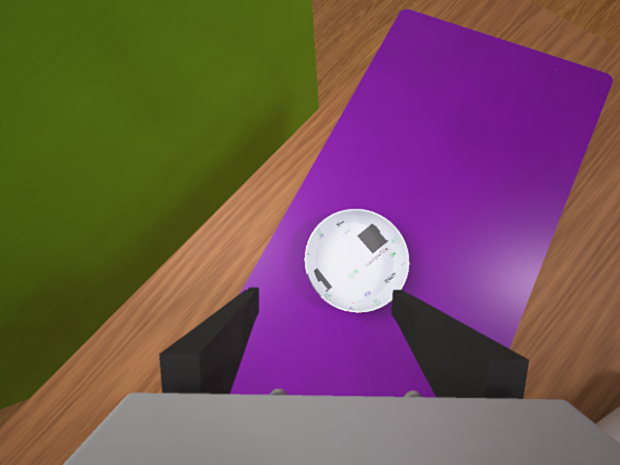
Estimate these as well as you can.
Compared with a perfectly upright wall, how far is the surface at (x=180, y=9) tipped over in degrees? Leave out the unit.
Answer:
0
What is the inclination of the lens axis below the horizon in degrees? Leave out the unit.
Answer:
78
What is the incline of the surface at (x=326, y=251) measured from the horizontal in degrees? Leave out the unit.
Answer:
0
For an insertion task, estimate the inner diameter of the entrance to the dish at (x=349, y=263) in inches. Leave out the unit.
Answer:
4.3
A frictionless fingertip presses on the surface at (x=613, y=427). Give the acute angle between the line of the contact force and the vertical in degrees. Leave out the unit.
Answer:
88
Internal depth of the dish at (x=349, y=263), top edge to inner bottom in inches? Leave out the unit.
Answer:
0.9
